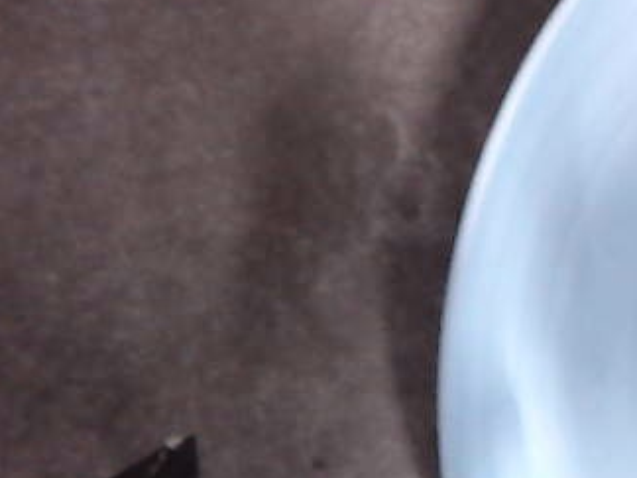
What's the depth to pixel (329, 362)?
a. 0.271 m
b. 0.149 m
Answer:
b. 0.149 m
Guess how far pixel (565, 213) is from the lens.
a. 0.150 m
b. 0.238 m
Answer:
a. 0.150 m
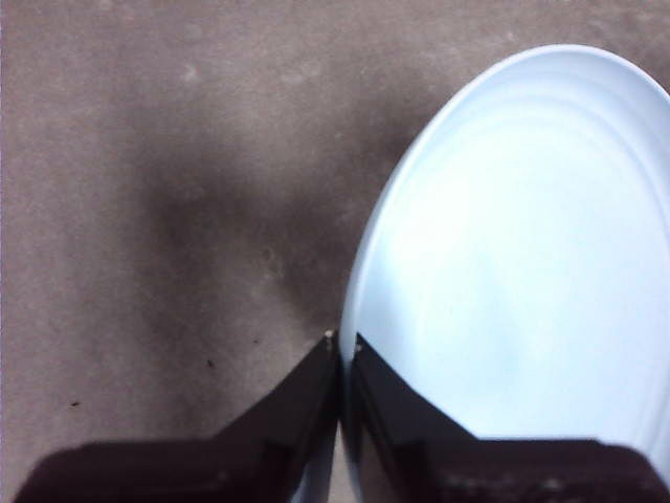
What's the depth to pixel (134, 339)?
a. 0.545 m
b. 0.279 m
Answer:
b. 0.279 m
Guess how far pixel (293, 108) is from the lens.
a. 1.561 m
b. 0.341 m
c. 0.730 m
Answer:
b. 0.341 m
